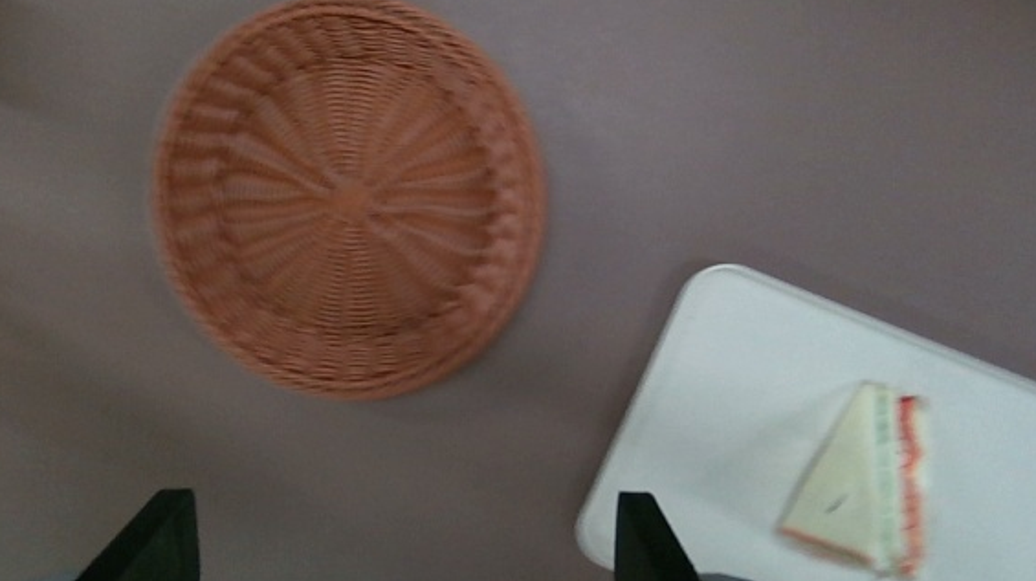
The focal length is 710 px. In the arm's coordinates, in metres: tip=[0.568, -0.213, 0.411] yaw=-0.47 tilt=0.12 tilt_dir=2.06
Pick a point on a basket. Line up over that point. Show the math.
Basket: at (351, 198)
Where the gripper would land: (494, 296)
Gap right in the image ≈ -0.115 m
Gap up in the image ≈ 0.073 m
Image right, in the arm's axes = (cos(yaw), sin(yaw)) = (cos(-0.47), sin(-0.47)) = (0.892, -0.453)
Image up, in the arm's axes = (-sin(yaw), cos(yaw)) = (0.453, 0.892)
Move = gap right × image right + gap up × image up = -0.115 × (0.892, -0.453) + 0.073 × (0.453, 0.892) = (-0.070, 0.117) m
New position = tip + move = (0.568, -0.213) + (-0.070, 0.117) = (0.498, -0.096) m
Length of the move = √((-0.070)² + 0.117²) = 0.136 m
Lined up before moving (within 0.02 m)? 0.136 ≥ 0.02, so no
